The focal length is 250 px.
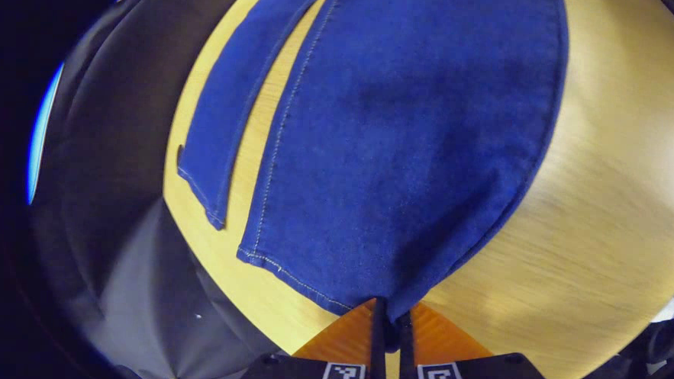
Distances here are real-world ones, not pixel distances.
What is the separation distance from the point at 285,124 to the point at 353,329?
6.05 inches

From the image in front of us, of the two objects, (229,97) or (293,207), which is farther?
(229,97)

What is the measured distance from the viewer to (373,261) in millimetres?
135

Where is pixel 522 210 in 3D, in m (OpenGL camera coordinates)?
(0.084, -0.011, -0.088)

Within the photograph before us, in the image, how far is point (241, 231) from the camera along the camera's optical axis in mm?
235

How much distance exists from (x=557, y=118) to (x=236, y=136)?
0.835 ft

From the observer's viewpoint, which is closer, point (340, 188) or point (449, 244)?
point (449, 244)

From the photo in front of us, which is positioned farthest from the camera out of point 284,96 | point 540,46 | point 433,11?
point 284,96

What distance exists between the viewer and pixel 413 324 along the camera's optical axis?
0.312ft

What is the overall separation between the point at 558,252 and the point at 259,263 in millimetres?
214

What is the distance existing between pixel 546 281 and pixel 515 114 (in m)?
0.097

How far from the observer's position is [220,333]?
464 mm

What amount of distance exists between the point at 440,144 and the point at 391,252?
72 mm

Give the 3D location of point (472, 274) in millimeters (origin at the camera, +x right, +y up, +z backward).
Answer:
(66, -50, -103)

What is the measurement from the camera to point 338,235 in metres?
0.148

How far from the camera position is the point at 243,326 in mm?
468

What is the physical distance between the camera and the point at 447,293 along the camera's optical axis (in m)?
0.111

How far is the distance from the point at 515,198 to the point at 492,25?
11.1 centimetres

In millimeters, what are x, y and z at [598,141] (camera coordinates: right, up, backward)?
(116, 27, -60)

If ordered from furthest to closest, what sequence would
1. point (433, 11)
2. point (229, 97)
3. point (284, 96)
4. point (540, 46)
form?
point (229, 97) → point (284, 96) → point (433, 11) → point (540, 46)

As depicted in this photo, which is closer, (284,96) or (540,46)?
(540,46)

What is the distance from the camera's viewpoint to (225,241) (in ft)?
0.857

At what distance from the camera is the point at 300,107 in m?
0.165
